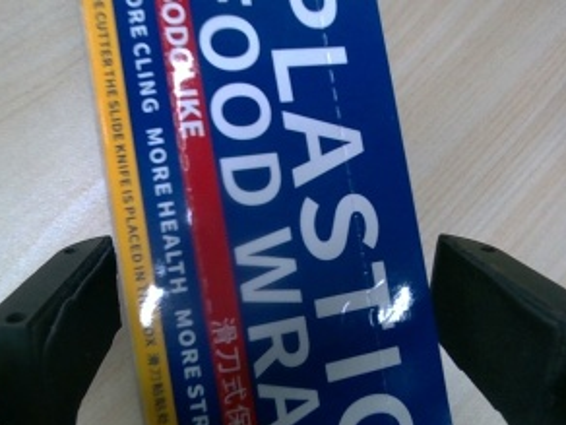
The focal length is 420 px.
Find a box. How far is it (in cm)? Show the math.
Position in the image: (280, 325)
Endpoints: (117, 252), (413, 212)
Span in the image = sqrt((413 - 117)**2 + (252 - 212)**2) = 299 px
Real span ~ 5.0 cm
Distance = focal length * real span / span in the image = 420 * 5.0 / 299 = 7.0 cm
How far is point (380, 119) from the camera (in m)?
0.07
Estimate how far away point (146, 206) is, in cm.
6.4
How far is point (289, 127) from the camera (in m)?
0.07
